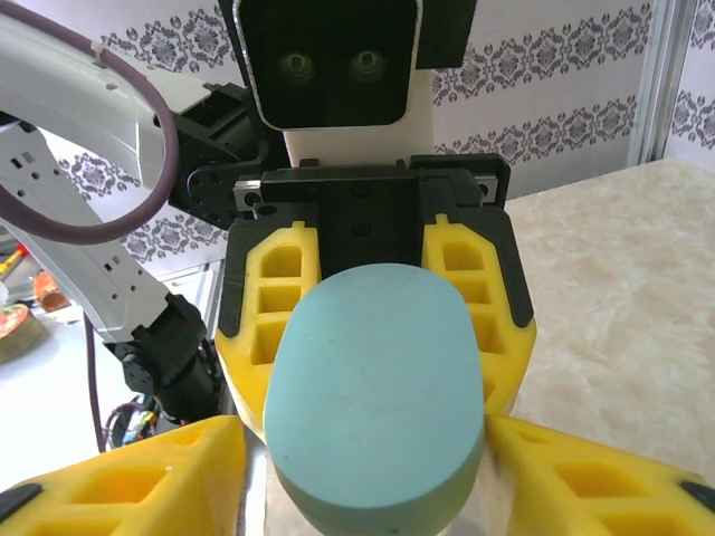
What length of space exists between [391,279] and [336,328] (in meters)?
0.018

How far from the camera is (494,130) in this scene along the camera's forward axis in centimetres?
72.2

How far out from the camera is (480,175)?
154mm

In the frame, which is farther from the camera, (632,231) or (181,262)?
(181,262)

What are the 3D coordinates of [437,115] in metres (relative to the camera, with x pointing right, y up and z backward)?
(0.126, 0.249, -0.695)

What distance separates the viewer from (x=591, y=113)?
730mm

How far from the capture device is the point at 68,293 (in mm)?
389

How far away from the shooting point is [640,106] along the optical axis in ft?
2.392

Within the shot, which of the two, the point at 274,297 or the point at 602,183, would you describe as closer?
the point at 274,297

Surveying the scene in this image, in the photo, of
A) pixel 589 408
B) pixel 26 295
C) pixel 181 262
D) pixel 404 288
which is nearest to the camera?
pixel 404 288

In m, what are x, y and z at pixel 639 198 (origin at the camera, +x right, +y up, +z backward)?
(0.430, 0.114, -0.664)

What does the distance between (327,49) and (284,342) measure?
2.73 inches

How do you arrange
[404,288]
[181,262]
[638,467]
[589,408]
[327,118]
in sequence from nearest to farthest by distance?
[638,467], [404,288], [327,118], [589,408], [181,262]

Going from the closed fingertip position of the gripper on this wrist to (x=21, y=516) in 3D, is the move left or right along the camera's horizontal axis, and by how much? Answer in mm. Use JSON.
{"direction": "left", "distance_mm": 45}

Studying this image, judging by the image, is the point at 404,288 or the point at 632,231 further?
the point at 632,231

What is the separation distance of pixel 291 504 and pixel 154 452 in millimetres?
382

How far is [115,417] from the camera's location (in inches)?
21.14

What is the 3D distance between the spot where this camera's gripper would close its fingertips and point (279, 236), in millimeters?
61

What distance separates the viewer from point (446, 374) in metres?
0.082

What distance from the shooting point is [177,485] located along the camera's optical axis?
64 mm

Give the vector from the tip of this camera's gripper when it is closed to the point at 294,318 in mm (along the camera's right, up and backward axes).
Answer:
(-14, 25, -3)

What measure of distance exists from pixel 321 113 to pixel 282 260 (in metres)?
0.042

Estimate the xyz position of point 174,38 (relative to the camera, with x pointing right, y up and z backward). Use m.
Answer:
(-0.238, 0.304, -0.565)

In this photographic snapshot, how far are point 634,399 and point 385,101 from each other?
0.425 metres

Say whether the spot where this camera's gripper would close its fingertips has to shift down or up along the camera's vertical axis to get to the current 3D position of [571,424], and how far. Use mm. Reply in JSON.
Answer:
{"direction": "down", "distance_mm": 107}

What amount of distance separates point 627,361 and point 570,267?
16.3cm

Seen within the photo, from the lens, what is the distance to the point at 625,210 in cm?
64.6
